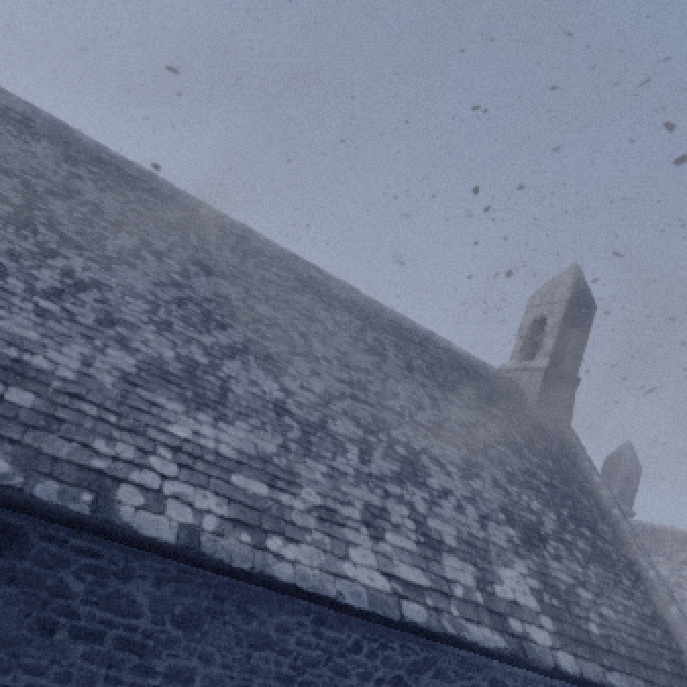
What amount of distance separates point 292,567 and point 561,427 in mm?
11402

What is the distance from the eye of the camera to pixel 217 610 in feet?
24.5

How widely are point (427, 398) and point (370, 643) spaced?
20.5ft

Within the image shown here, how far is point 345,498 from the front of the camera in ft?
31.4

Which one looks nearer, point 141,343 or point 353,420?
point 141,343

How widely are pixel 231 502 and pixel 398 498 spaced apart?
128 inches

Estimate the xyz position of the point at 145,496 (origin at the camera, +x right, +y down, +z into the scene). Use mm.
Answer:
(-2244, 1773, 7446)

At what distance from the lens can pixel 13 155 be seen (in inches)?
456

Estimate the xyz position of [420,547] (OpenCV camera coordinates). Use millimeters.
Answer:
(1198, 3138, 9763)

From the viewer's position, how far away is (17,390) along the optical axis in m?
7.53

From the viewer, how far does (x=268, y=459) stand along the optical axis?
9198 millimetres

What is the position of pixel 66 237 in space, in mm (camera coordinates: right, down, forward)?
(-4325, -1621, 10475)

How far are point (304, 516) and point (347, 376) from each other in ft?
13.4

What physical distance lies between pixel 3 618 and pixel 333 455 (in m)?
5.02

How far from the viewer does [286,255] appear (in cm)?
1517

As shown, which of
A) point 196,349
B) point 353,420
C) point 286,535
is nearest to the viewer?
point 286,535

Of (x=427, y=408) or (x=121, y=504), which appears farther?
(x=427, y=408)

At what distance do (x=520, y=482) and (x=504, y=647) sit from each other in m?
4.79

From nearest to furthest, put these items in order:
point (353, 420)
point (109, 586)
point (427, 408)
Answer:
point (109, 586), point (353, 420), point (427, 408)

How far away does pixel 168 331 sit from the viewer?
1008 centimetres

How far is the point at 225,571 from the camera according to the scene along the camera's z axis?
7384 millimetres

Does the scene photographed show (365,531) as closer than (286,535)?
No

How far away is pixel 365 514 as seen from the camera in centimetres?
957
